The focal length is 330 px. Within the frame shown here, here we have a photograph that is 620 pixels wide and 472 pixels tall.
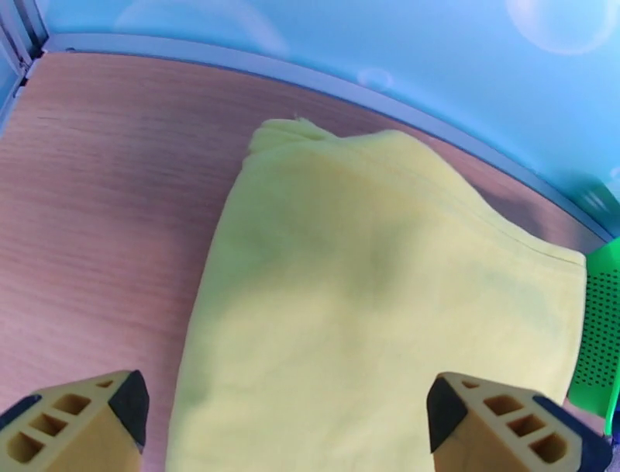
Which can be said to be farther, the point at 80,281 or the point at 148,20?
the point at 148,20

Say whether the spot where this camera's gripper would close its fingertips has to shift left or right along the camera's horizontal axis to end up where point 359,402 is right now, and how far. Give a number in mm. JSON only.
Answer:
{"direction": "right", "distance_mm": 40}

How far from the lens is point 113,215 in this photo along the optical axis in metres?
0.17

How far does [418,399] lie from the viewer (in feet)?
0.61

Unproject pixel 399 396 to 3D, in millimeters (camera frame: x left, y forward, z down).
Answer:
(-70, 184, 101)

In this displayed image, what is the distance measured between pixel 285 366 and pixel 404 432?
0.10 metres

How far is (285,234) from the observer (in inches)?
7.29

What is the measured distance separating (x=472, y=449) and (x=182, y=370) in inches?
5.74

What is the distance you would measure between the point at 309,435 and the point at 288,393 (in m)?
0.03

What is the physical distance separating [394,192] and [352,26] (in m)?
0.13

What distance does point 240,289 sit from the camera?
0.17 metres

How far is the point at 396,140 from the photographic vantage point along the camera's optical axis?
21.3 cm

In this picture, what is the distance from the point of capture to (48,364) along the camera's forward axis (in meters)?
0.14

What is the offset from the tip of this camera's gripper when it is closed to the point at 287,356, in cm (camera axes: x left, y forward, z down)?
(0.4, 8.4, 1.7)

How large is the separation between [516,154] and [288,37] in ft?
0.95

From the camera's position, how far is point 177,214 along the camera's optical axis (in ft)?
0.57

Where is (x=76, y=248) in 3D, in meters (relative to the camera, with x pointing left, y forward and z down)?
(0.124, 0.157, 0.006)

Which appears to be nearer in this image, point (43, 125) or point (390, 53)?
point (43, 125)

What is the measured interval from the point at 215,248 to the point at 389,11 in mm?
195

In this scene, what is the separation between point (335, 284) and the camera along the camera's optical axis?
0.19 meters

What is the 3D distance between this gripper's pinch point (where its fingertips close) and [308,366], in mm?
89

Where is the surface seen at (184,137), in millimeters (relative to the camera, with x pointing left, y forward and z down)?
(64, 182, -61)

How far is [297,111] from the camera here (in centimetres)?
20.3

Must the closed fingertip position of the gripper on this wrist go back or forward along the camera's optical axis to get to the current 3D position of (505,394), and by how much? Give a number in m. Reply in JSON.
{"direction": "back", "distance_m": 0.022}

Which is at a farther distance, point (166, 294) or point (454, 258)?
point (454, 258)
